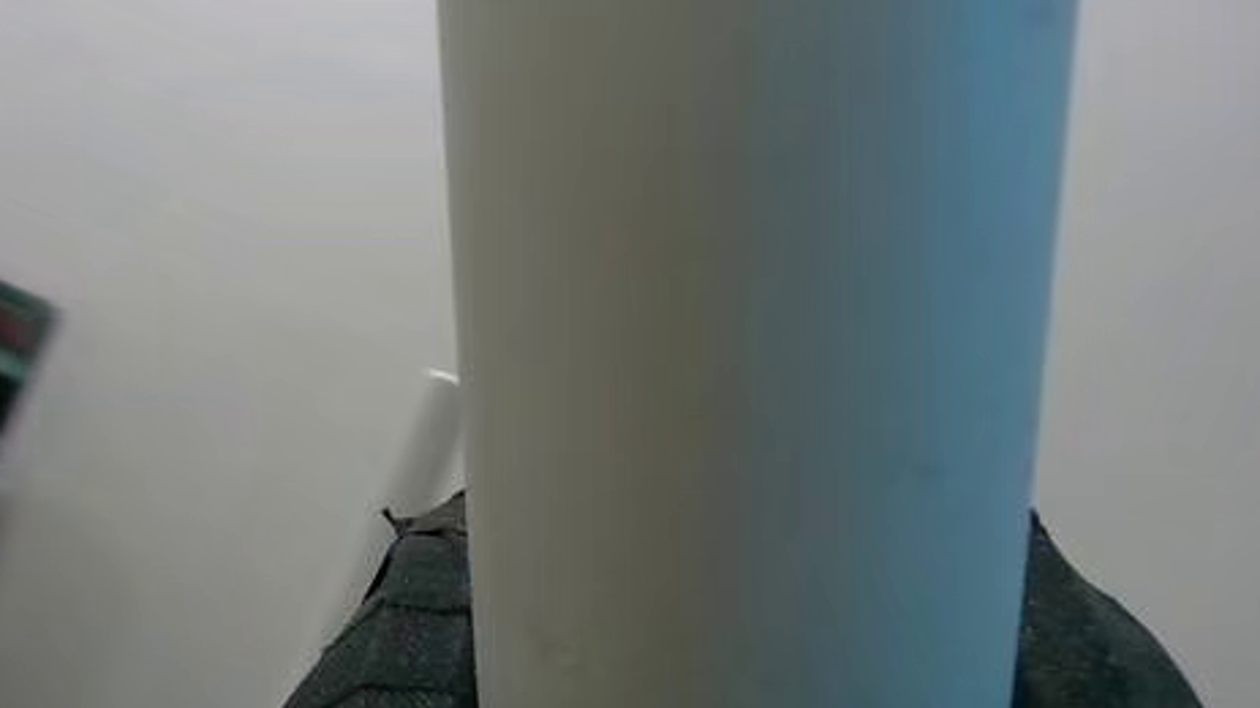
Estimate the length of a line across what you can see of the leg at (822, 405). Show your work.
True size ≈ 3.1 cm
Edges: (466, 405), (1038, 405)
Apparent size = 1038 − 466 = 572 px
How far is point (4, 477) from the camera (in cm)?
86.1
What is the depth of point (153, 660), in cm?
79.7
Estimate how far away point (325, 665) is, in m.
0.07
